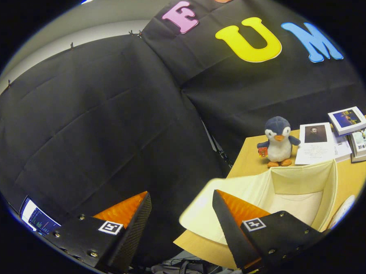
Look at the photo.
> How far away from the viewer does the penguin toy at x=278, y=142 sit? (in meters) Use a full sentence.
In this image, the depth of the penguin toy at x=278, y=142 is roughly 0.419 m.
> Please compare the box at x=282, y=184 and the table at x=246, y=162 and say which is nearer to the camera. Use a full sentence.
Looking at the box at x=282, y=184 and the table at x=246, y=162, what sits nearer the lens is the box.
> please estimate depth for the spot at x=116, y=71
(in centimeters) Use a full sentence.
Relative to the camera, the spot at x=116, y=71 sits at a depth of 68.3 cm.
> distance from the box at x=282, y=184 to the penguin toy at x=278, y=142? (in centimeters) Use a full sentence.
Measured point to point, the box at x=282, y=184 and the penguin toy at x=278, y=142 are 20.0 cm apart.
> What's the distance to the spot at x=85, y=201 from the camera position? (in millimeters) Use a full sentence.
The estimated depth of the spot at x=85, y=201 from the camera is 482 mm.
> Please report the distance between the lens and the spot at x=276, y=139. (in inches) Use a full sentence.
From the lens, the spot at x=276, y=139 is about 16.0 in away.
